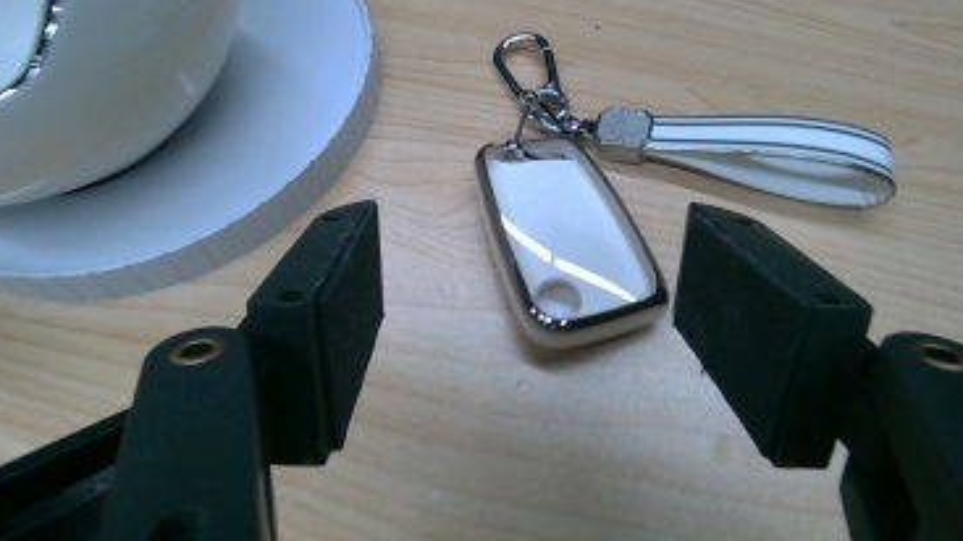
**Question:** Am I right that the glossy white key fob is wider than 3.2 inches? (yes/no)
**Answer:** No.

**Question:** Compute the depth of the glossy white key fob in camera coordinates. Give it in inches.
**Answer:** 6.1 inches.

